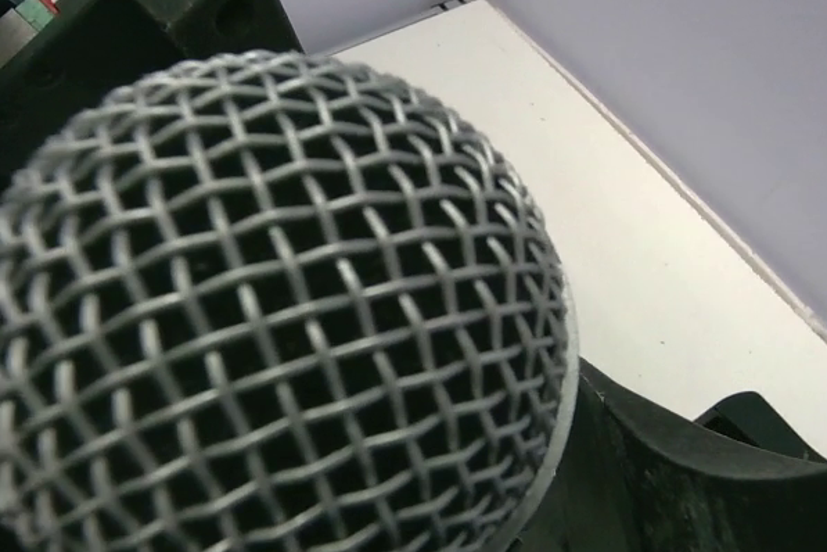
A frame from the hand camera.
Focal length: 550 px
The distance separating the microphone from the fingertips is 8.6 centimeters.
